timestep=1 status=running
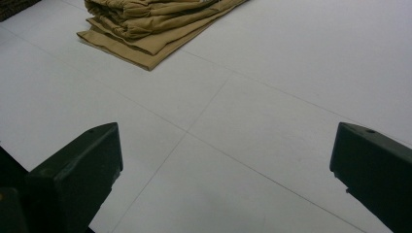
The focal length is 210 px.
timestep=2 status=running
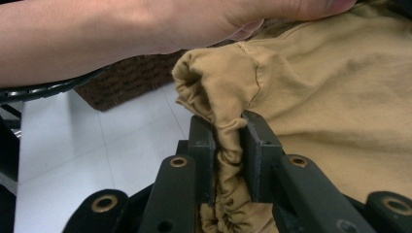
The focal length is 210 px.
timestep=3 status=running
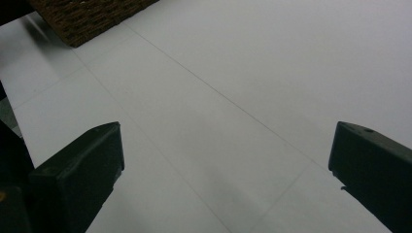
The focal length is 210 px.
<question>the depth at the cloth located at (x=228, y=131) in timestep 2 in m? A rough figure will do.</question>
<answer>0.09 metres</answer>
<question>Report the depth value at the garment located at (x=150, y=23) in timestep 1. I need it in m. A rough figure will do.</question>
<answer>0.27 metres</answer>
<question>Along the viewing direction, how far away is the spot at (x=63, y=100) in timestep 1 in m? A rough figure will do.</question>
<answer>0.23 metres</answer>
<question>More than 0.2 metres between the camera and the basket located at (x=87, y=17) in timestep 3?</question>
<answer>Yep</answer>
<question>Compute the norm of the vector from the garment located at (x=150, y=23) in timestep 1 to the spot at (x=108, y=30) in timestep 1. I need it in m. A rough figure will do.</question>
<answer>0.06 metres</answer>
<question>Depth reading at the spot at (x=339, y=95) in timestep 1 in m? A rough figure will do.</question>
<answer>0.22 metres</answer>
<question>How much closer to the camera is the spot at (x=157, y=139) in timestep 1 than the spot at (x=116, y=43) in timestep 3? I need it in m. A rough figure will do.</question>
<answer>0.12 metres</answer>
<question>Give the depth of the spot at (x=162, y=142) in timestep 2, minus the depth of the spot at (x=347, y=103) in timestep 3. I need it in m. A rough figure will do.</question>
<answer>0.04 metres</answer>
